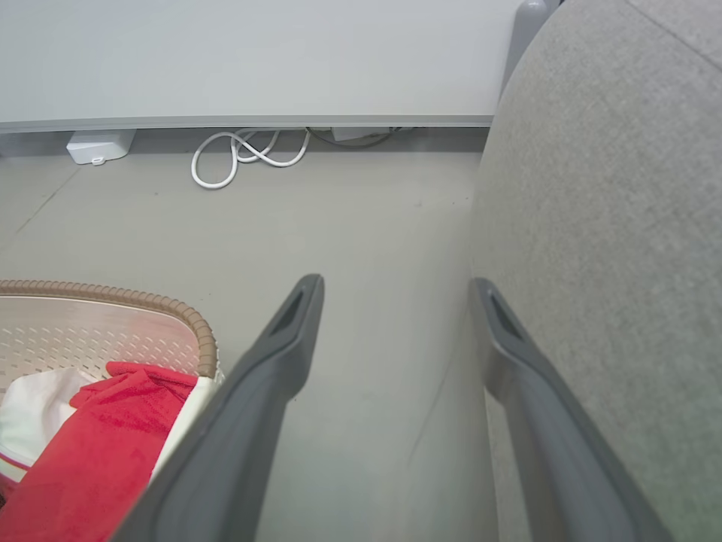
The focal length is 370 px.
Measured from the camera, the spot at (256,301) is 47 centimetres away.
The distance from the camera to the spot at (316,187) is 61 centimetres.
Along the camera's viewing axis, the spot at (566,504) is 5 centimetres out.
In this image, the depth of the spot at (420,302) is roughly 45 centimetres.
The range offset of the spot at (113,41) beyond the spot at (432,509) is 21 centimetres.
